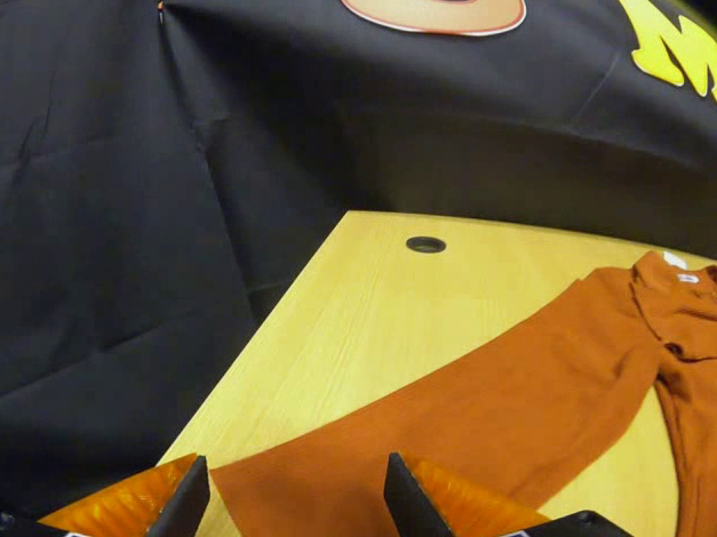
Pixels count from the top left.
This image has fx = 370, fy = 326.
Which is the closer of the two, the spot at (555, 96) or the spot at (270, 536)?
spot at (270, 536)

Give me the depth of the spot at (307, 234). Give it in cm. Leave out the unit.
61.4

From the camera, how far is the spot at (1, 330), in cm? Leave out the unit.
30.0

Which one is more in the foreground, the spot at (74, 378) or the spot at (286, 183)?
spot at (74, 378)

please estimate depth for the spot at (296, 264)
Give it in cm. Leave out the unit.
63.0

